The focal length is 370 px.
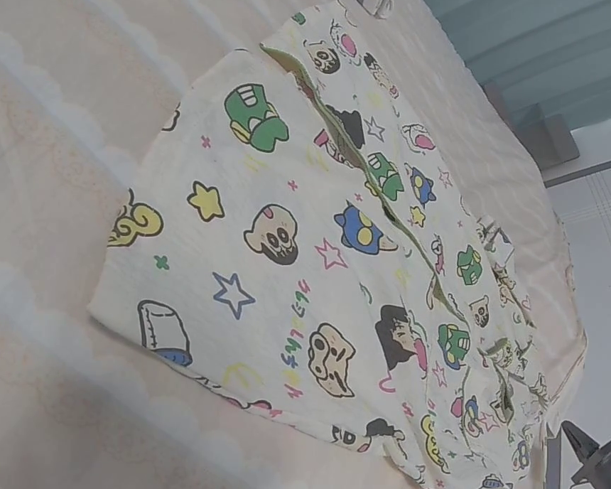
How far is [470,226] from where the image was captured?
472 millimetres

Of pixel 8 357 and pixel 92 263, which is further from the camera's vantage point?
pixel 92 263

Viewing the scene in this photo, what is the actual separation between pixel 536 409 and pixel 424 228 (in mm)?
377

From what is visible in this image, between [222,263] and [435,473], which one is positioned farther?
[435,473]

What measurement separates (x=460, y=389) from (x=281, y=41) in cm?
36.6

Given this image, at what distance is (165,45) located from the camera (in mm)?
220

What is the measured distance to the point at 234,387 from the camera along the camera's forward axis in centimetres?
16.4

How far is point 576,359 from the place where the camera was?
2.039 feet

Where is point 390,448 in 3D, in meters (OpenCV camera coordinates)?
(0.062, 0.142, 0.230)

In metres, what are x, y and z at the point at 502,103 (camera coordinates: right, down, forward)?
(0.881, -0.679, 1.571)

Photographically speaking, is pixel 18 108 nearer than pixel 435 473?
Yes

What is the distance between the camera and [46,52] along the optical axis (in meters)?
0.159

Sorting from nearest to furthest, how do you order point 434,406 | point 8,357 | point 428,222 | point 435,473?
1. point 8,357
2. point 435,473
3. point 434,406
4. point 428,222

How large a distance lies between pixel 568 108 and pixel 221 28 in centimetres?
186.1

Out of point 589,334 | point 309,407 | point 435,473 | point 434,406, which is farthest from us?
point 589,334

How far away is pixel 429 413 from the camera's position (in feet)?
0.940

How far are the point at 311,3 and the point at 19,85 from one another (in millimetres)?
349

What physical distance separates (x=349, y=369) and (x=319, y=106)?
21.4cm

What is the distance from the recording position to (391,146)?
1.253 ft

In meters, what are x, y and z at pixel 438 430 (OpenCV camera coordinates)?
(0.121, 0.161, 0.287)

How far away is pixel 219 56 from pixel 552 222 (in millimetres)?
868

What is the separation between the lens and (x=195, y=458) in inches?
5.68

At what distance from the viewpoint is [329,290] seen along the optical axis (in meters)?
0.247
